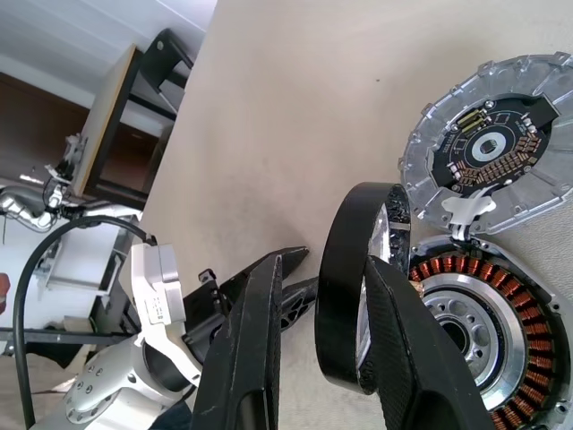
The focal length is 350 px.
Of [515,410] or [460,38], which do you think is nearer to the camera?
[515,410]

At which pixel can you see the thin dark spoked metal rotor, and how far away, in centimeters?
[354,286], 9.4 centimeters

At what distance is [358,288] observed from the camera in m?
0.094

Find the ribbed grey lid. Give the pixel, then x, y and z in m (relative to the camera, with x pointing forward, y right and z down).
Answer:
[488, 147], at (0.169, 0.098, -0.032)

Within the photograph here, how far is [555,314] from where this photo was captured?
5.09 inches

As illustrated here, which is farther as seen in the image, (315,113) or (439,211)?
(315,113)

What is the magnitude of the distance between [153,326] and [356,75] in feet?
0.795

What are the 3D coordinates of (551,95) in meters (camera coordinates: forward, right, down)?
(0.153, 0.116, -0.052)

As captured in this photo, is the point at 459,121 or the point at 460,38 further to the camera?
the point at 460,38

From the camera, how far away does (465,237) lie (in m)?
0.158

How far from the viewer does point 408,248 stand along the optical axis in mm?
166

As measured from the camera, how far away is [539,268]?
0.159 m

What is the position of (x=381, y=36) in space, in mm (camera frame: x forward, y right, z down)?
(283, 78, -143)

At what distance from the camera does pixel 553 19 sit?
0.184 metres

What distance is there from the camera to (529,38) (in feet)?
0.625

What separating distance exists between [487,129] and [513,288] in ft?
0.257

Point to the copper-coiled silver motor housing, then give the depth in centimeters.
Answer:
[484,341], 14.6 centimeters

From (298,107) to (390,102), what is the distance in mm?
115

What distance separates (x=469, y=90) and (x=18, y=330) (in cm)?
29.7

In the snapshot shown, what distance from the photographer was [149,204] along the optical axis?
0.642 meters
